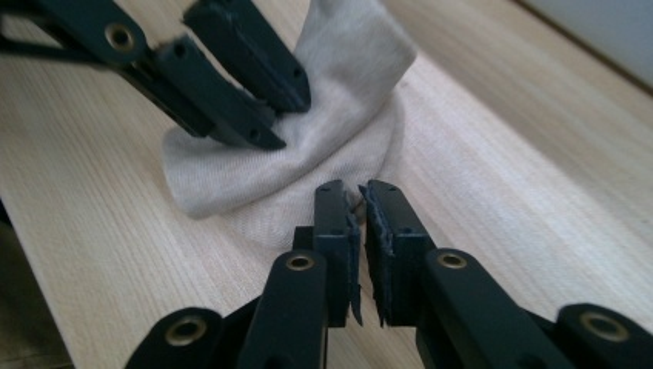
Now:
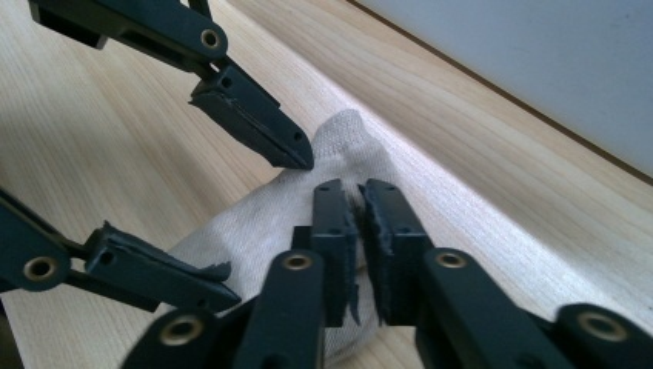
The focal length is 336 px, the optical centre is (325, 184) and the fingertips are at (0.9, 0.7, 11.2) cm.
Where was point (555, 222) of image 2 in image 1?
[562, 138]
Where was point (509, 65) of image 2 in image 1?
out of view
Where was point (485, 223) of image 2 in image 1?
[493, 137]
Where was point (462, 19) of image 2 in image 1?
out of view
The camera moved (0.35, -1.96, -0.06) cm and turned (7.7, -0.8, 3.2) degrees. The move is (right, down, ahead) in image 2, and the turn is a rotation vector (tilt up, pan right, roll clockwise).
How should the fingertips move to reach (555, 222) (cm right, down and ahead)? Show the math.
Same point in image 1: (562, 138)
Lens distortion: small
Without the rotation = (562, 138) rotated by (-7.7, 0.8, -3.2) degrees = (565, 170)
Shift in y = 170 − 222 = -52 px
Pixels from centre = 170 − 184 = -14 px
Depth = (focal length × move down − pixels from centre × move ahead) ÷ shift = (336 × (-1.96) − (-14) × (-0.06)) ÷ (-52) = (-658.56 − 0.84) ÷ (-52) = -659.4 ÷ (-52) = 12.7 cm
Right of the camera = (x − centre x) × depth ÷ focal length = (555 − 325) × 12.7 ÷ 336 = 8.7 cm
Down from the camera = (y − centre y) × depth ÷ focal length = (222 − 184) × 12.7 ÷ 336 = 1.4 cm
From the fingertips = (right, down, depth) − fingertips = (8.7, 1.4, 12.7) − (0.9, 0.7, 11.2) = (7.8, 0.7, 1.5) cm
If I closed now, would that point be between the fingertips? no
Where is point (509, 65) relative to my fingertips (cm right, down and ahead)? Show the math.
Same point in image 1: out of view, so can't triangulate
Depth by eye ≈ 13.2 cm
Right of the camera = (x − centre x) × depth ÷ focal length = (509 − 325) × 13.2 ÷ 336 = 7.2 cm
Down from the camera = (y − centre y) × depth ÷ focal length = (65 − 184) × 13.2 ÷ 336 = -4.7 cm
From the fingertips = (right, down, depth) − fingertips = (7.2, -4.7, 13.2) − (0.9, 0.7, 11.2) = (6.3, -5.4, 2.0) cm
If I closed now, would that point be between the fingertips? no
